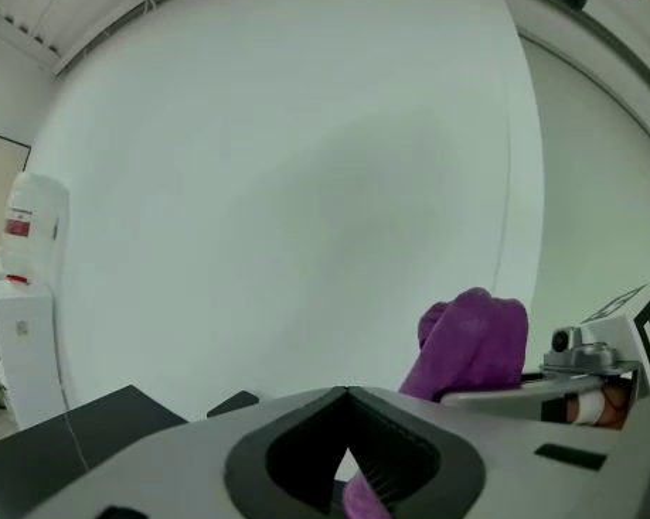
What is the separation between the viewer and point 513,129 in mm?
359

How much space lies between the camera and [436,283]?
0.360 metres

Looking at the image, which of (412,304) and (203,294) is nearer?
(412,304)

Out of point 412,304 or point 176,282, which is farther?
point 176,282

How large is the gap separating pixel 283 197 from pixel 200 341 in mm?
375

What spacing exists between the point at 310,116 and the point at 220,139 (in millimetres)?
234

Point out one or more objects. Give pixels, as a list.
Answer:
- cloth [473,342]

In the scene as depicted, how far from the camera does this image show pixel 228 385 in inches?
16.43

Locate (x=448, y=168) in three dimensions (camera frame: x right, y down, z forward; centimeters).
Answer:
(24.3, -18.9, 38.0)

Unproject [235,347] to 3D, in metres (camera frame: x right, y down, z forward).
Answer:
(-0.195, 0.185, 0.422)

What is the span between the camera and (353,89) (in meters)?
0.439

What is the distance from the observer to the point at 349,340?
1.242 feet

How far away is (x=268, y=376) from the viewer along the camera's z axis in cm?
40.0

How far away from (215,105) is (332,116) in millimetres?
347

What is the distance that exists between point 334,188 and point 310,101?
0.801ft

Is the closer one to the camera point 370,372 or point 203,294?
point 370,372

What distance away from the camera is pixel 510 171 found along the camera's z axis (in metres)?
0.353

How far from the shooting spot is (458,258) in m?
0.358
